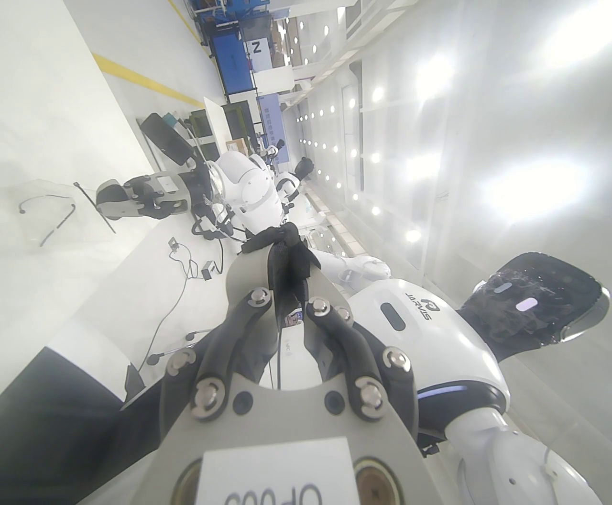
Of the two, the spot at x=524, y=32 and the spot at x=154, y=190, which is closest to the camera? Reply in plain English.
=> Closer: the spot at x=154, y=190
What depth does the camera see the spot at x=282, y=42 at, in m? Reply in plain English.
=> Depth: 5.46 metres.
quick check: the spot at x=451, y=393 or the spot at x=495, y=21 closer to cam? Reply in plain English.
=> The spot at x=451, y=393 is closer.
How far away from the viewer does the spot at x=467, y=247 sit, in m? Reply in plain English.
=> About 3.80 metres.
